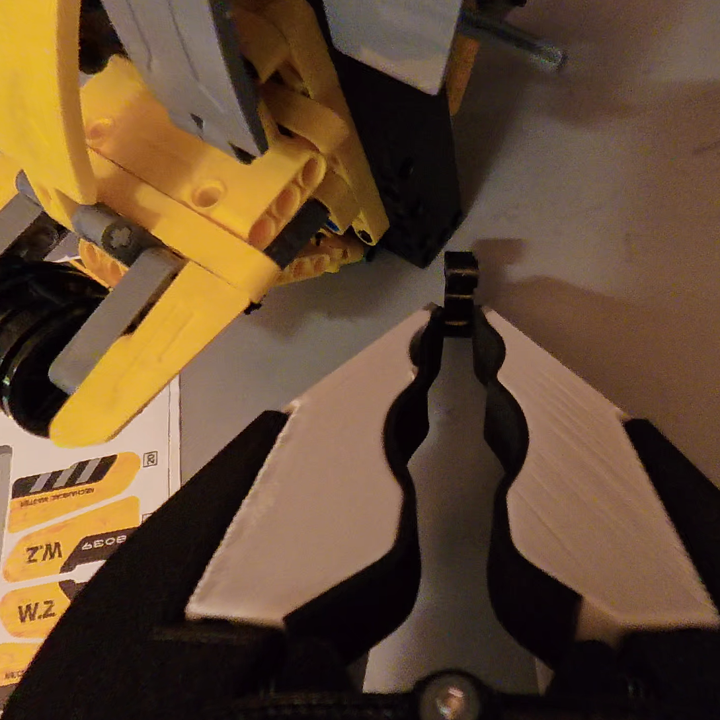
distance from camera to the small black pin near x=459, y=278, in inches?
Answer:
approximately 5.6in
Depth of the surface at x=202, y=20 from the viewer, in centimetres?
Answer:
approximately 7.1cm
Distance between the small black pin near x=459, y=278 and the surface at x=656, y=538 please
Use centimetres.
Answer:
approximately 9.0cm
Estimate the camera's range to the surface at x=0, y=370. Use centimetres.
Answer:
approximately 10.8cm
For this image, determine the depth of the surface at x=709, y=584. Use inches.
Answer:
approximately 2.4in
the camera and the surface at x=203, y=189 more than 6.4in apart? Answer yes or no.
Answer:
no
